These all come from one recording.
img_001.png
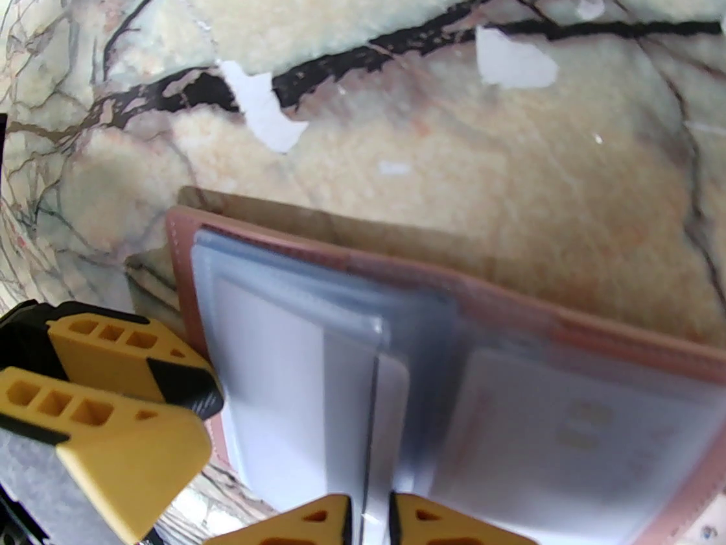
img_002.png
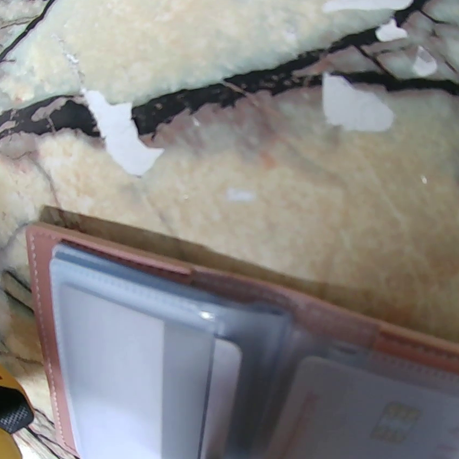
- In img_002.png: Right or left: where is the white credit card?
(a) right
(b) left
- (b) left
